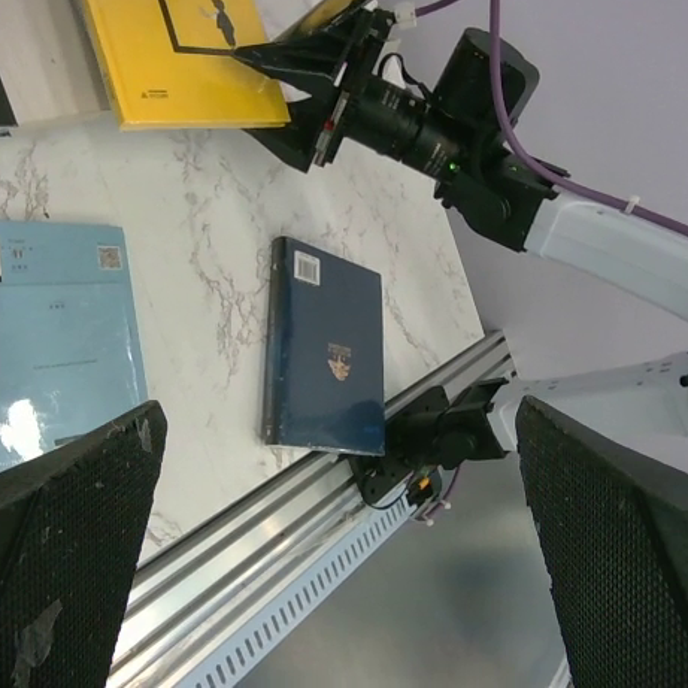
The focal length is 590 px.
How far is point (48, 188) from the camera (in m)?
0.465
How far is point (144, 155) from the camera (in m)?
0.533
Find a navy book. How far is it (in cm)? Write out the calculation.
Pixel: (324, 405)
Endpoints: (324, 252), (324, 449)
Apparent size = 449 - 252 = 197 px
Actual size ≈ 21.4 cm
Depth = focal length * actual size / apparent size = 590 * 21.4 / 197 = 64.1 cm
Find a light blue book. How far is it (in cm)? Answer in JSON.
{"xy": [29, 318], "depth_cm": 42.7}
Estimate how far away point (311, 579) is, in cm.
58.5
